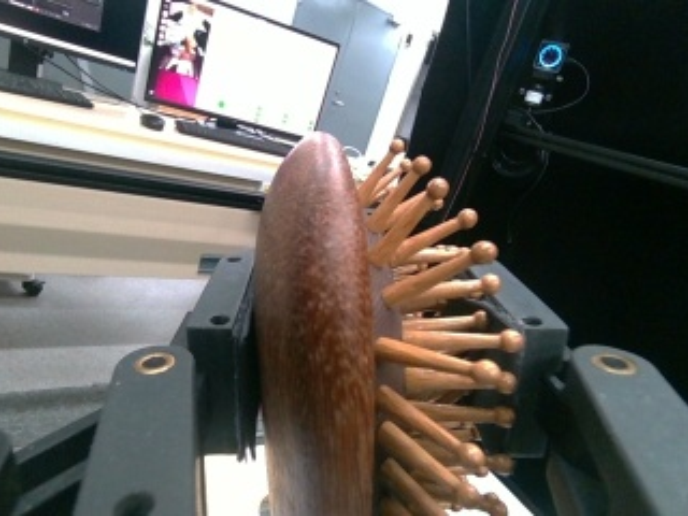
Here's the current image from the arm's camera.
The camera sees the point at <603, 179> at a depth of 121.2 cm.
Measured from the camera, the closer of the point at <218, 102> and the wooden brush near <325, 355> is the wooden brush near <325, 355>.
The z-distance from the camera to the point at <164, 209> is 129.1 cm.
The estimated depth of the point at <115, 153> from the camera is 110.2 cm.
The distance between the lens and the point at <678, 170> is 101.5 cm.
